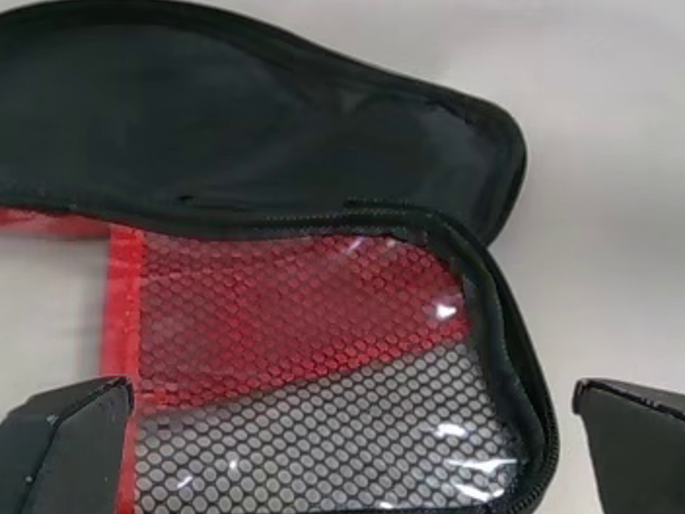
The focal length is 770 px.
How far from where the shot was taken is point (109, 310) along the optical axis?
0.229 metres

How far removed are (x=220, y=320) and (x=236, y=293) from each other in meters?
0.012

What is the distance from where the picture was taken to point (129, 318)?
22.8 cm

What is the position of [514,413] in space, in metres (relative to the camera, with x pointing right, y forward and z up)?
(0.048, 0.213, -0.044)

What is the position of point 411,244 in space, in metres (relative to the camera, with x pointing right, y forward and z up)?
(0.022, 0.257, 0.004)

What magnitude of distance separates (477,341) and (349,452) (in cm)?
5.7

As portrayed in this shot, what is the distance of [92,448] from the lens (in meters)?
0.083

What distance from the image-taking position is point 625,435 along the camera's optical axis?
0.093 metres

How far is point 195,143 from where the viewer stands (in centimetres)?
32.4

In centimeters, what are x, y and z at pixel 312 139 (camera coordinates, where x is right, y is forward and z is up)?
(-1.3, 32.8, 4.9)

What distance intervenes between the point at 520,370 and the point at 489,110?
15.2 centimetres

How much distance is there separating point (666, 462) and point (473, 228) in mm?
200

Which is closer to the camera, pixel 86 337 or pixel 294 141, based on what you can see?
pixel 86 337

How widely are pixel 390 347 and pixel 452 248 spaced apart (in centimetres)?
4.3

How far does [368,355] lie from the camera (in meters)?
0.229

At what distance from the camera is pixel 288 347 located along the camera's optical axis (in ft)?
0.748

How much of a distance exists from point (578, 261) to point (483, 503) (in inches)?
4.29

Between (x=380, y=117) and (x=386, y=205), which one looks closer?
(x=386, y=205)

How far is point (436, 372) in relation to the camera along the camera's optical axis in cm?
22.6

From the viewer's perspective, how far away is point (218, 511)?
18.6 centimetres

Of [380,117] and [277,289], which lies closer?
[277,289]
